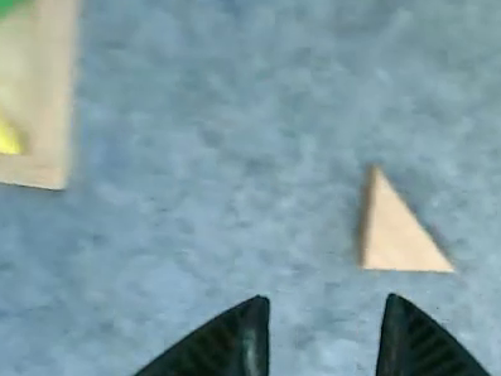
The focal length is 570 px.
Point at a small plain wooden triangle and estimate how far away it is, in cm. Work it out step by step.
Position in the image: (398, 245)
Edges: (359, 259), (415, 217)
Apparent size = √((415 - 359)² + (259 - 217)²) = 70 px
Actual size ≈ 2.4 cm
Depth = focal length × actual size / apparent size = 570 × 2.4 / 70 = 19.5 cm
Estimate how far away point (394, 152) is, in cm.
19.0
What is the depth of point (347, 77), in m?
0.182
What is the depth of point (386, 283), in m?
0.206
